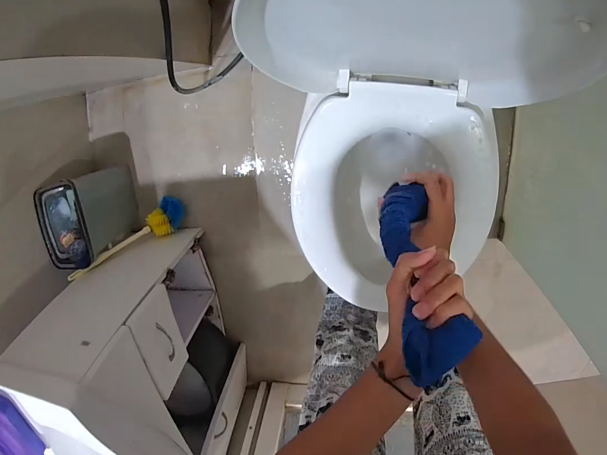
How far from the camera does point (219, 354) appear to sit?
106.4 centimetres

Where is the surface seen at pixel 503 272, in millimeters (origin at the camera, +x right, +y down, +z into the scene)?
(636, 135, 981)

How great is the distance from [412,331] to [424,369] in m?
0.036

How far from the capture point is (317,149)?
0.552 metres

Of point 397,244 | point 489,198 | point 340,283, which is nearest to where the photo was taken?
point 397,244

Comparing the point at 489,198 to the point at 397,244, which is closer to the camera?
the point at 397,244

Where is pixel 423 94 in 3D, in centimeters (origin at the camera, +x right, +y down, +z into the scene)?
(17.6, -20.7, 48.6)

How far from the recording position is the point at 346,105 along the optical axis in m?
0.514

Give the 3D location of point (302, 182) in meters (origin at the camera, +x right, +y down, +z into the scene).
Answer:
(-0.002, -0.075, 0.577)

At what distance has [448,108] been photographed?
1.590 feet

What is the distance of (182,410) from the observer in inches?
32.59

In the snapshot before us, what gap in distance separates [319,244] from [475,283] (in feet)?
2.287

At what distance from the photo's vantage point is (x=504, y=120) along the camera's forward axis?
82.6 cm

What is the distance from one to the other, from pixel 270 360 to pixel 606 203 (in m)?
1.188

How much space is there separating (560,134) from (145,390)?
1.070 metres

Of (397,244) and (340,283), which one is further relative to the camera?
(340,283)

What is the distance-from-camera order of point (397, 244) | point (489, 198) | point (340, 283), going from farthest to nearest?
1. point (340, 283)
2. point (489, 198)
3. point (397, 244)

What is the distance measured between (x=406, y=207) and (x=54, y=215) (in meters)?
0.946

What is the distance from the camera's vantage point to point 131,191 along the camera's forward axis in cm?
105.3

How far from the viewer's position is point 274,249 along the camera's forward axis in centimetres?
107.3

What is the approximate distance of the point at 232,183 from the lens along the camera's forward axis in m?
1.011

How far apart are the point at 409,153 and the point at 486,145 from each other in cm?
22.4
